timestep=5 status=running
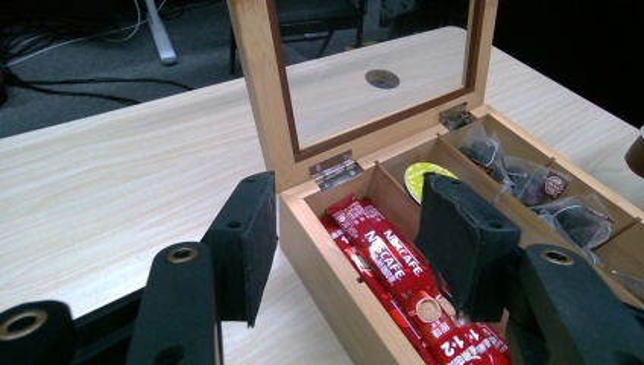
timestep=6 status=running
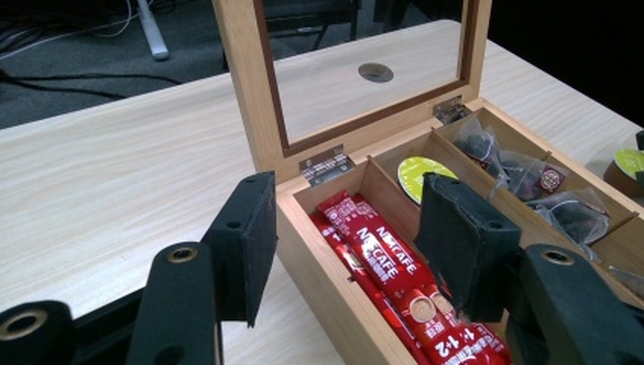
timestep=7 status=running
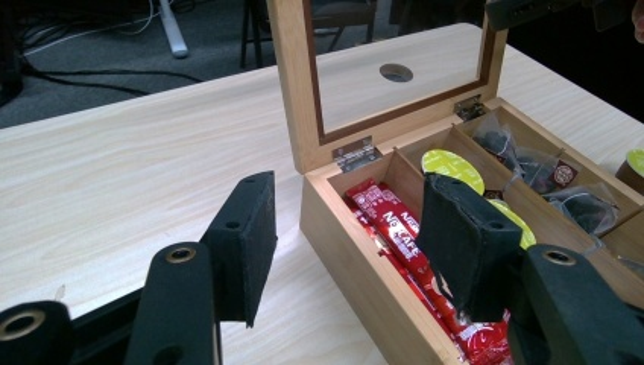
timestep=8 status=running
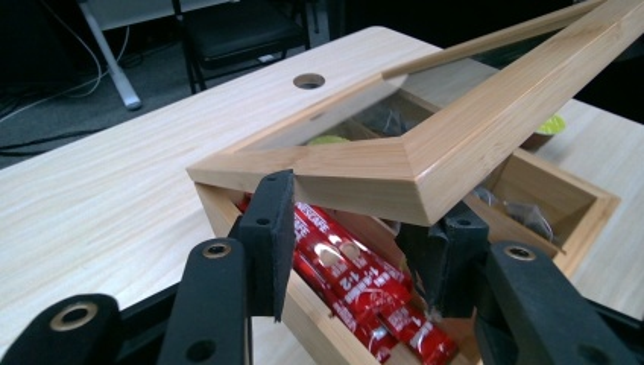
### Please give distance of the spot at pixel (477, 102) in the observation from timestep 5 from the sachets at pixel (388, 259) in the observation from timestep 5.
around 19.0 cm

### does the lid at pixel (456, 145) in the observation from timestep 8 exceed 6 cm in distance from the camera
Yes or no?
yes

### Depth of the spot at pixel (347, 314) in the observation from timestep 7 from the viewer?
around 25.4 cm

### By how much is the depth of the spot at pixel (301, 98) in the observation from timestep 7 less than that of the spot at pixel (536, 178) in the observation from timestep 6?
4.3 cm

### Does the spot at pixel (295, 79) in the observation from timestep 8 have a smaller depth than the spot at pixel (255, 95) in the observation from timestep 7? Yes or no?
no

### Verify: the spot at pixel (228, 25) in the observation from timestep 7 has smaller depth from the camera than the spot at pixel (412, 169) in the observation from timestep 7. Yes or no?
no

